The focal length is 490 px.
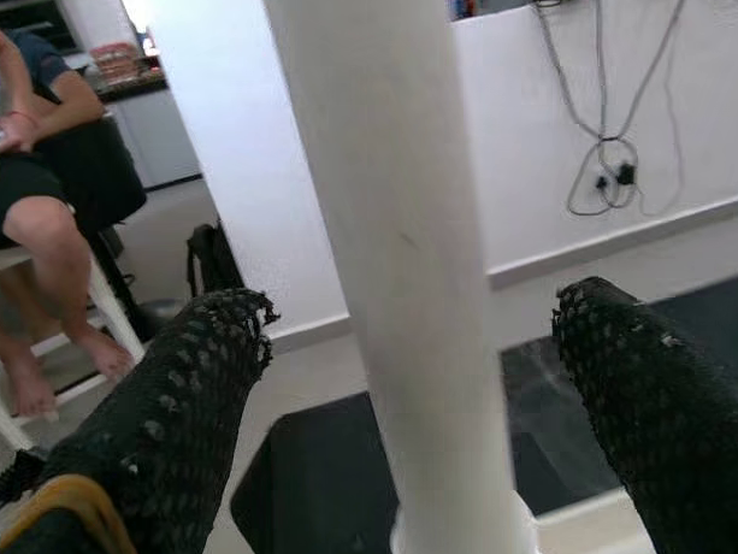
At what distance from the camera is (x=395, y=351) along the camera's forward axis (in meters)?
0.102

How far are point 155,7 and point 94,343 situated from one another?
744 mm

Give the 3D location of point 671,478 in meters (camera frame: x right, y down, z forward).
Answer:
(0.042, 0.028, 0.067)

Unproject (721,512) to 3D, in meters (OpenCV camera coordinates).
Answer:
(0.043, 0.029, 0.060)

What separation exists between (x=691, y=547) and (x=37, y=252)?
3.686ft

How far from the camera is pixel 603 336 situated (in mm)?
82

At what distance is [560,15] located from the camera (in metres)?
1.242

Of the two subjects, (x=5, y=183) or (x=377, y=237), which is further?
(x=5, y=183)

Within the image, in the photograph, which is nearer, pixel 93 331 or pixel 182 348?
pixel 182 348

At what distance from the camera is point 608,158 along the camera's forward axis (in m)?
1.475

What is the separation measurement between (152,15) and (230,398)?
3.900 ft

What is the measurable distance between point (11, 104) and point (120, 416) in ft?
4.312

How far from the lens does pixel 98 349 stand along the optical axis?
108.0cm

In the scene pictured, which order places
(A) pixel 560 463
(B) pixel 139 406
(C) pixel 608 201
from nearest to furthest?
(B) pixel 139 406 < (A) pixel 560 463 < (C) pixel 608 201

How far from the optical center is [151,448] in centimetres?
6.1

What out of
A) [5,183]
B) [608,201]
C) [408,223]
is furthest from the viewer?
[608,201]

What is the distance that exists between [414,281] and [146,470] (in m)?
0.055

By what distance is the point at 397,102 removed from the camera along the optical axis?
84 millimetres

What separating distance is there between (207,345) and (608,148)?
5.323 ft

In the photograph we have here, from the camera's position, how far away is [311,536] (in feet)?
0.809

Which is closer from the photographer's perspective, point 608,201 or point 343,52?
point 343,52

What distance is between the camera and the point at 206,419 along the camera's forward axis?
72 millimetres

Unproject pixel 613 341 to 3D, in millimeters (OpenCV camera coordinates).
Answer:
(40, 11, 80)
